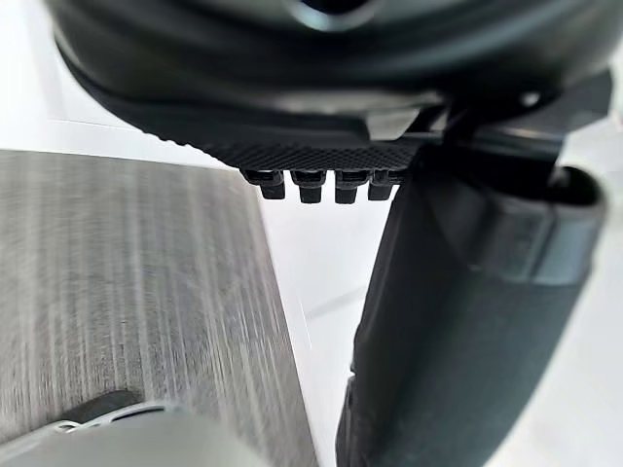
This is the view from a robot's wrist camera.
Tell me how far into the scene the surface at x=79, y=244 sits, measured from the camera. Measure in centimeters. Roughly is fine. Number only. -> 53
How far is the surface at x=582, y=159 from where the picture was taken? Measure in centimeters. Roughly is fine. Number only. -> 21
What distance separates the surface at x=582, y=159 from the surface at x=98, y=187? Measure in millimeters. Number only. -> 737
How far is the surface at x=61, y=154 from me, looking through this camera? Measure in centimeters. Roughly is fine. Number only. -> 56
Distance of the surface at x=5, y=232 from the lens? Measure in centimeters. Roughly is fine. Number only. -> 48
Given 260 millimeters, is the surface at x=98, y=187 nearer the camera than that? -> No
